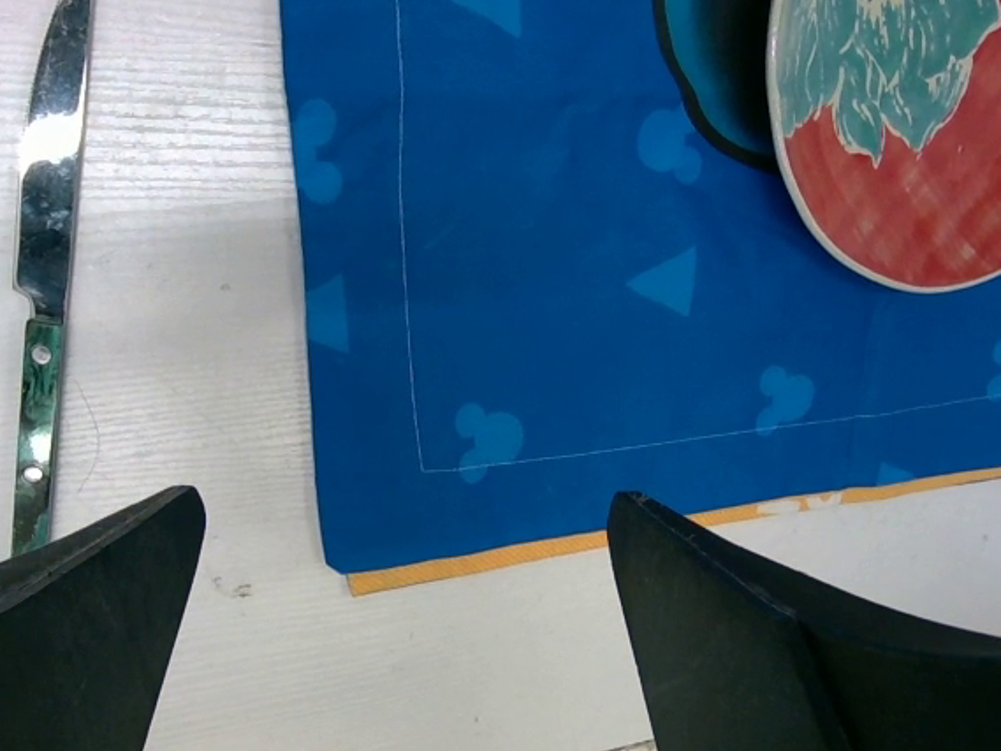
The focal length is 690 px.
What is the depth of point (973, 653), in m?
0.06
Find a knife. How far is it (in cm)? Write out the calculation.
Location: (53, 132)
Edge pixels: (15, 271), (71, 275)
Span in pixels = √((71 - 15)² + (275 - 271)²) = 56 px
Actual span ≈ 1.8 cm
Depth = focal length · actual span / span in pixels = 690 · 1.8 / 56 = 22.2 cm
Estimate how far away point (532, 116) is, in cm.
26.8
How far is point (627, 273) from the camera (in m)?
0.30
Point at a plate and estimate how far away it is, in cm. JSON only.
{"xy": [882, 80], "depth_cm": 29.5}
